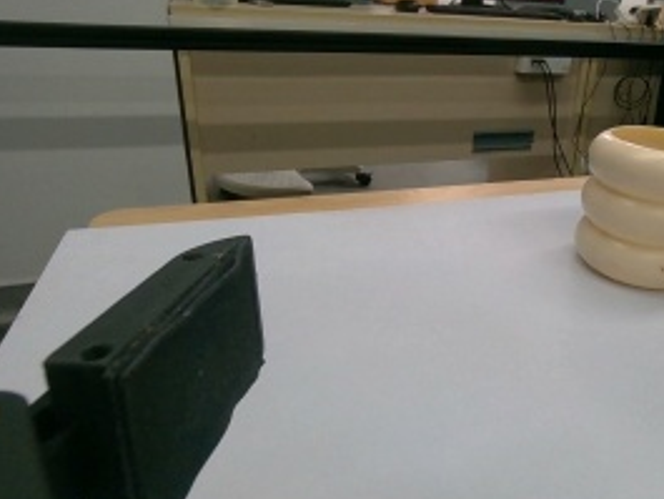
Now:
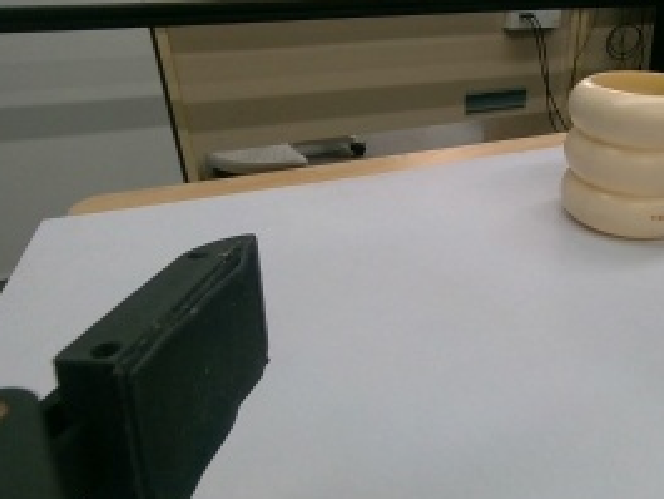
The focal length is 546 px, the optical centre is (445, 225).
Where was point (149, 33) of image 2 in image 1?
[171, 56]
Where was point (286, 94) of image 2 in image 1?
[299, 121]
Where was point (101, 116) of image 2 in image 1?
[116, 131]
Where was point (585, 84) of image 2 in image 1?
[604, 136]
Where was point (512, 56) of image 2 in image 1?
[522, 99]
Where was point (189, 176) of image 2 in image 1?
[197, 196]
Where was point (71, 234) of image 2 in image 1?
[94, 248]
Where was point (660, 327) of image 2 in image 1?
out of view
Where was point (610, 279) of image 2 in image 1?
[620, 326]
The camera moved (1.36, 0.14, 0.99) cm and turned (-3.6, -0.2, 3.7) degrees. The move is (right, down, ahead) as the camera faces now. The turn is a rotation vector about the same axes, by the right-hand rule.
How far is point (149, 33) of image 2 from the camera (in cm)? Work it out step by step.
In image 1: (171, 56)
Lens distortion: small
Without the rotation = (171, 56) rotated by (3.6, 0.2, -3.7) degrees = (156, 36)
Disparity in x = 156 - 149 = 7 px, too small to triangulate
Depth ≈ 123.5 cm
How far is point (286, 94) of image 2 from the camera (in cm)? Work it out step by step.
In image 1: (299, 121)
Lens distortion: small
Without the rotation = (299, 121) rotated by (3.6, 0.2, -3.7) degrees = (291, 95)
Disparity in x = 291 - 286 = 5 px, too small to triangulate
Depth ≈ 145.0 cm
